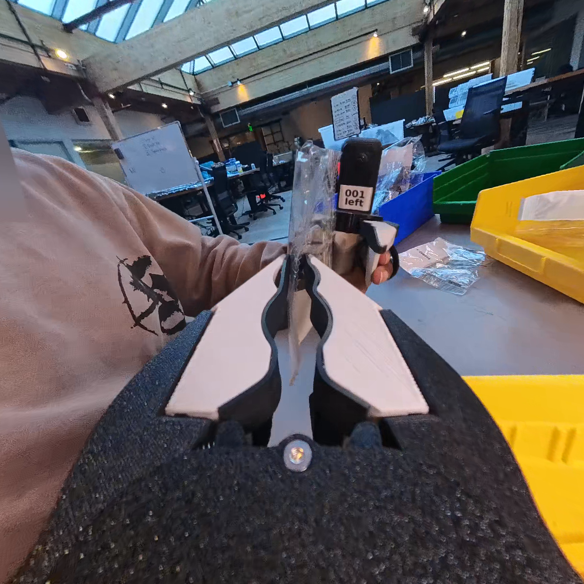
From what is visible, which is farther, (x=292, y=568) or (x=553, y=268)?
(x=553, y=268)

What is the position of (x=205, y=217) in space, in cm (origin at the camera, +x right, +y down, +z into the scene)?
(-109.5, -95.1, 341.0)

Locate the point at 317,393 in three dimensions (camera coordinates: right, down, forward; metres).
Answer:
(0.008, 0.030, 0.078)

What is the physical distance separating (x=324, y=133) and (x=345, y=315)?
3.19m

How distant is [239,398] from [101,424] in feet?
0.10

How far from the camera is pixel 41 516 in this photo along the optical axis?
180 millimetres

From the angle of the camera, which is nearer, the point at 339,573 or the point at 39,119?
the point at 339,573

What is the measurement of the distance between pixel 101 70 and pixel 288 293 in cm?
672.3

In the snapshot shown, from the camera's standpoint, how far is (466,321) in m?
0.30

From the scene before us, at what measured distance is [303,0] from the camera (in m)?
3.77

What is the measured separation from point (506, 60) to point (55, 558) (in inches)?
242.28

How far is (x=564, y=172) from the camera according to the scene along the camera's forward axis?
1.233 ft

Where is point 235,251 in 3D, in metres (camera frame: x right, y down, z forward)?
(-0.092, -0.066, 0.438)

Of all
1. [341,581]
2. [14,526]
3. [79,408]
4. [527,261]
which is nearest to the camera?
[341,581]

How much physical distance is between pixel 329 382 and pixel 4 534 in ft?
0.78

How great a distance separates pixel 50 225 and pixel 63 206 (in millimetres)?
39

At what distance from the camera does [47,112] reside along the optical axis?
193.01 inches

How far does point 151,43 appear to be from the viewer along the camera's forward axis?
4.29m

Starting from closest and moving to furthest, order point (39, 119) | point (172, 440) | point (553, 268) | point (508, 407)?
point (172, 440), point (508, 407), point (553, 268), point (39, 119)

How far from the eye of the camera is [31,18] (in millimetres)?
4021

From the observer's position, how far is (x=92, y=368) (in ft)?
0.78

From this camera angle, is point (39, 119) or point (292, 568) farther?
point (39, 119)

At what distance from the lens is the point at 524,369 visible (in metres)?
0.23
